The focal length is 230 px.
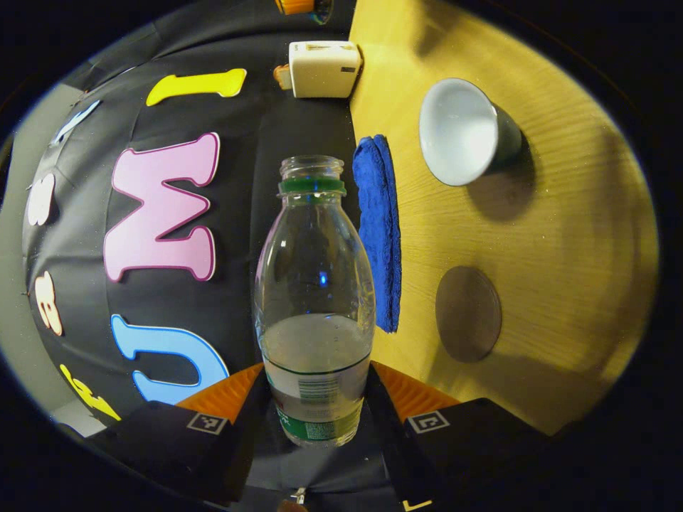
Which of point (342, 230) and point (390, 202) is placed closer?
point (342, 230)

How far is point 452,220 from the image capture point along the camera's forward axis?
0.202 meters

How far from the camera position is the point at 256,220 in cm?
43.2

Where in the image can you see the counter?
(568, 234)

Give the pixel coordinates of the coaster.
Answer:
(467, 313)

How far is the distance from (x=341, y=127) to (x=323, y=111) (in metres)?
0.072

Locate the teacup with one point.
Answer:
(465, 131)

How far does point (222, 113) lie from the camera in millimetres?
393

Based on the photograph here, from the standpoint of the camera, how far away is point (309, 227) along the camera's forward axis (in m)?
0.092

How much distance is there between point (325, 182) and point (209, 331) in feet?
1.512

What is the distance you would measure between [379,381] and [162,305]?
47.8 centimetres

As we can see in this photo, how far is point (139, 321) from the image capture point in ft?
1.144

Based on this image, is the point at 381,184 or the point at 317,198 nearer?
the point at 317,198

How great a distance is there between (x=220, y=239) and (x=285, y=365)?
15.58 inches

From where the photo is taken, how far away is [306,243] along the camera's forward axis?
3.59 inches

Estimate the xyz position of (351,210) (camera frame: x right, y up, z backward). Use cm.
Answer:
(2.2, 11.4, -49.7)

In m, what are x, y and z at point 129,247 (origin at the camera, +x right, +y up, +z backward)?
(-0.461, 0.026, -0.345)

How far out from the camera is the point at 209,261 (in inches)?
15.84

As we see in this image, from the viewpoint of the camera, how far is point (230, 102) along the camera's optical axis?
1.299 feet
